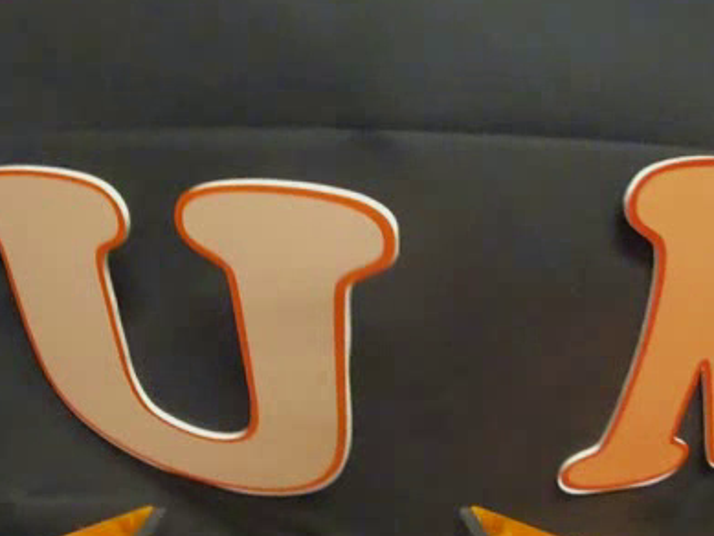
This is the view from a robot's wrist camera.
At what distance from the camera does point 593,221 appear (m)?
0.381
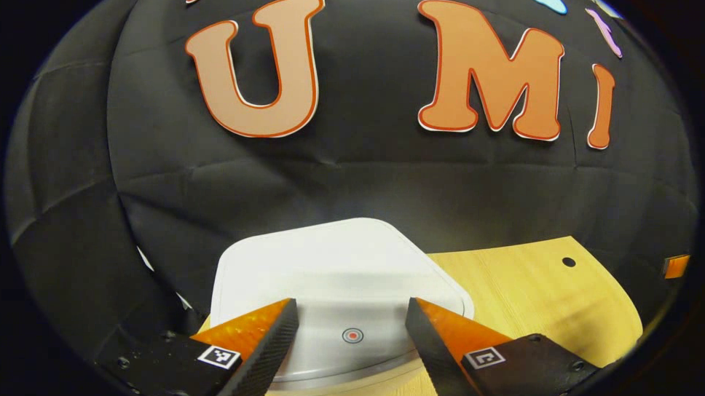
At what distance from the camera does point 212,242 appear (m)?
0.598
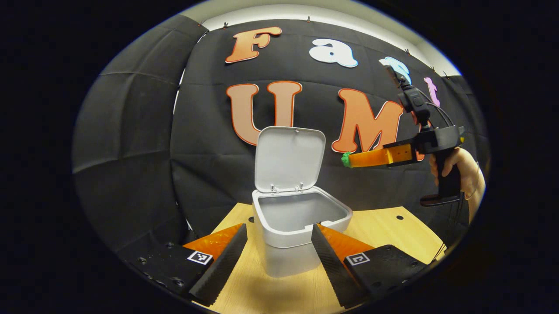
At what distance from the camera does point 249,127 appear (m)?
0.579
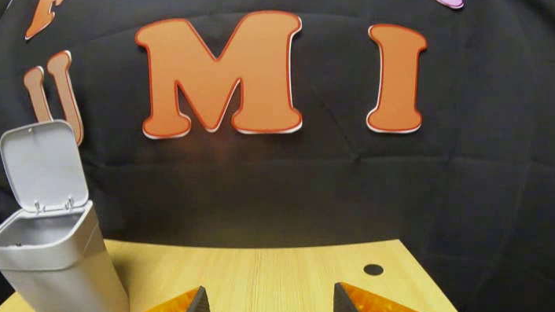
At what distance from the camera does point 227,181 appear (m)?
0.723
